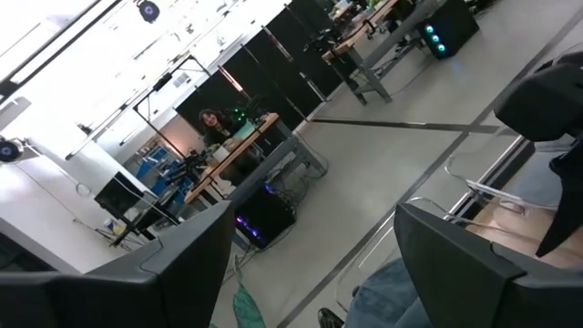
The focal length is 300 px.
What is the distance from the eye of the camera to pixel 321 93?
497.7 cm

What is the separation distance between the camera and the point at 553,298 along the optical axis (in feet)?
0.167

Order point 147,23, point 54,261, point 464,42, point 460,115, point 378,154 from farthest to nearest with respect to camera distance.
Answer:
1. point 147,23
2. point 54,261
3. point 464,42
4. point 378,154
5. point 460,115

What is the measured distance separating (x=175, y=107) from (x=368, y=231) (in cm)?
352.2

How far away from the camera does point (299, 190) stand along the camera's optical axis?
325.0 cm

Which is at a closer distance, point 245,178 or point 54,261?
point 245,178

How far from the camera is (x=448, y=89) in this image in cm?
274.1

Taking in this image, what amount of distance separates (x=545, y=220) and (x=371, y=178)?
2.206 m

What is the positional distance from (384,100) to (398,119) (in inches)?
27.71

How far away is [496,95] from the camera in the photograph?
217.2 cm

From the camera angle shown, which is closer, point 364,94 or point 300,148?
point 300,148

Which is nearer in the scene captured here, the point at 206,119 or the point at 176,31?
the point at 206,119

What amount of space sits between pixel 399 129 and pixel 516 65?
100.7cm

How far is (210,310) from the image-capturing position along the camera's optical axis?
0.085 m

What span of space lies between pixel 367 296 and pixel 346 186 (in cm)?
243.9

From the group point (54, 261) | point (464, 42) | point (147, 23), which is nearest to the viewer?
point (464, 42)

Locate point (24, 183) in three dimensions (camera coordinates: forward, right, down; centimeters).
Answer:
(401.5, -370.8, 23.4)

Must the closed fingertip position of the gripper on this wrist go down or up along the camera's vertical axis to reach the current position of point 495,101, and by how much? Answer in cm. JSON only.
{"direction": "up", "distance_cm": 49.2}

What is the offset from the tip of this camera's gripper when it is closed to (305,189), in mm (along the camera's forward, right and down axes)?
(3168, 124, 239)

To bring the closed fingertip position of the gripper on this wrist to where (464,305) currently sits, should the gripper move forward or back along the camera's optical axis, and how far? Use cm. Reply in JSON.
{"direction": "back", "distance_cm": 3.8}

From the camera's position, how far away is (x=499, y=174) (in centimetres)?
45.1

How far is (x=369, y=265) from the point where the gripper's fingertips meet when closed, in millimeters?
1857

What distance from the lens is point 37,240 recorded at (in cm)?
370.1

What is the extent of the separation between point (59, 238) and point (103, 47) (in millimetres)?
2704

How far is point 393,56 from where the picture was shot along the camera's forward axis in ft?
11.844

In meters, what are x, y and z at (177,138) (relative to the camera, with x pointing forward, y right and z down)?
(4.479, -1.769, -0.421)

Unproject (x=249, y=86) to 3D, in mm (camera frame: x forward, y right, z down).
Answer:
(4718, -709, -1288)
